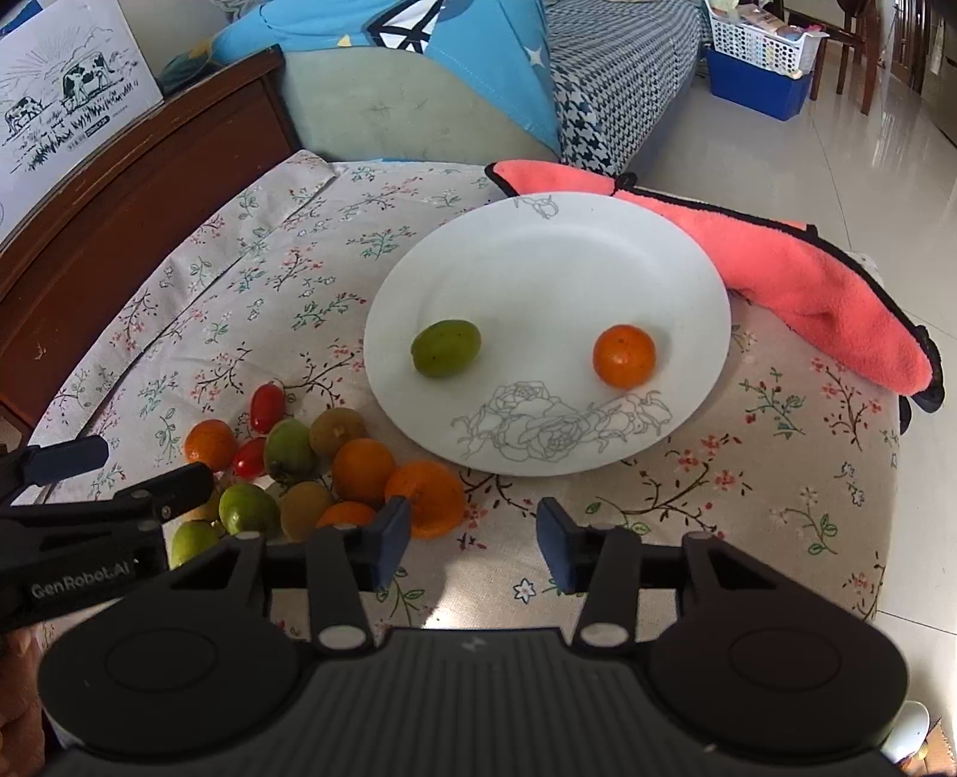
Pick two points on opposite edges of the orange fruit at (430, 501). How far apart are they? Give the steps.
True size ≈ 3.3 cm
Opposite edges: (404, 465), (452, 530)
Size in the image = √((452 - 404)² + (530 - 465)²) = 81 px
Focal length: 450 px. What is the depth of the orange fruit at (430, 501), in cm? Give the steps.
Depth = focal length × true size / size in the image = 450 × 3.3 / 81 = 18.3 cm
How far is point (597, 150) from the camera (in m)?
0.433
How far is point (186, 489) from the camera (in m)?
0.154
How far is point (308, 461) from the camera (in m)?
0.209
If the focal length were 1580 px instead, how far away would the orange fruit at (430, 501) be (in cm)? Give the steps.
Depth = focal length × true size / size in the image = 1580 × 3.3 / 81 = 64.4 cm
